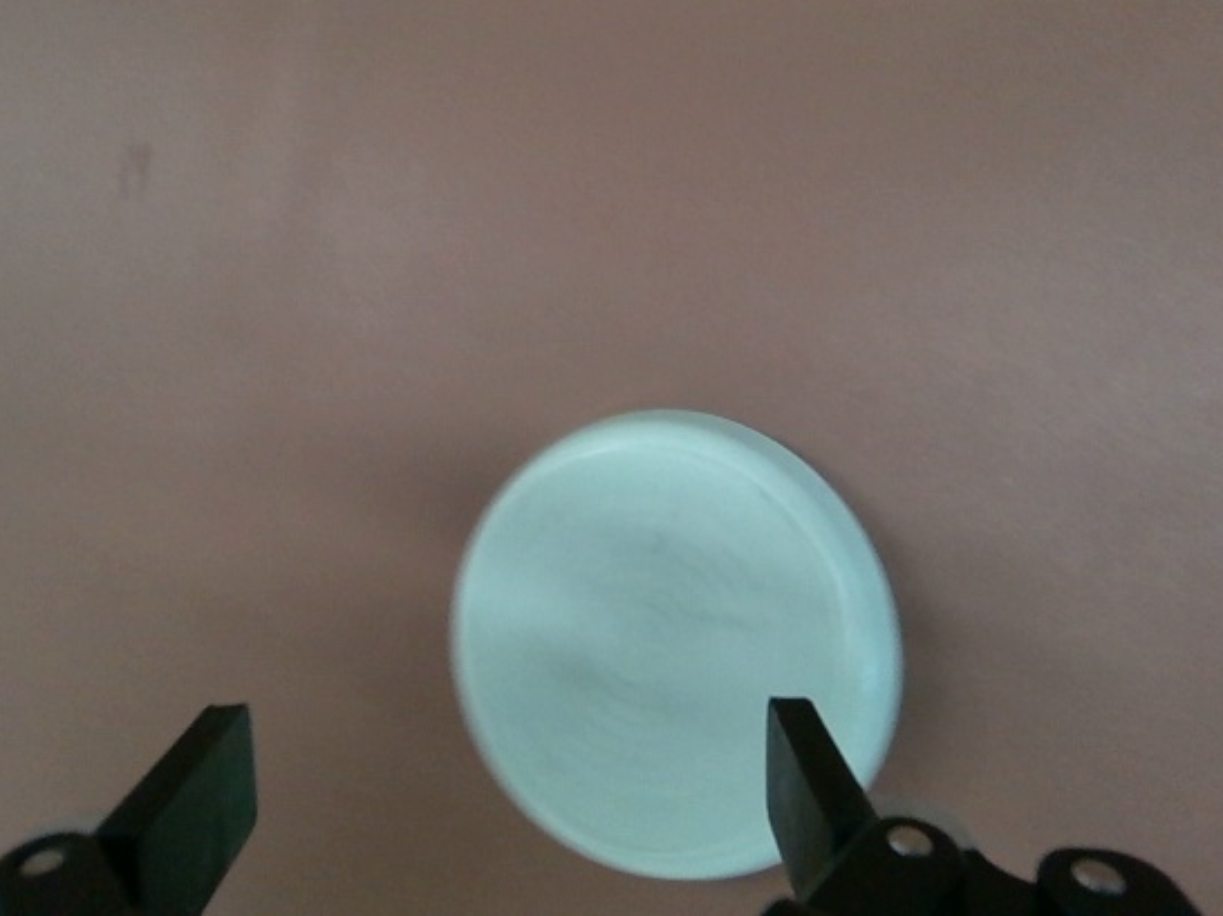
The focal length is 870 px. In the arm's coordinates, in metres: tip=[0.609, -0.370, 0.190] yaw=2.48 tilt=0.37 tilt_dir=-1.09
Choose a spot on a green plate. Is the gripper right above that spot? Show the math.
Green plate: at (675, 641)
Where the gripper would land: (700, 572)
Gap right in the image: about -0.011 m
Gap up in the image: about -0.027 m
Image right, in the arm's axes = (cos(yaw), sin(yaw)) = (cos(2.48), sin(2.48)) = (-0.789, 0.614)
Image up, in the arm's axes = (-sin(yaw), cos(yaw)) = (-0.614, -0.789)
Move = gap right * image right + gap up * image up = -0.011 * (-0.789, 0.614) + (-0.027) * (-0.614, -0.789) = (0.025, 0.015) m
Goal = tip + move = (0.609, -0.370) + (0.025, 0.015) = (0.634, -0.355) m
Length of the move = sqrt(0.025^2 + 0.015^2) = 0.029 m
Lined up (within 0.02 m)? 0.029 >= 0.02, so no
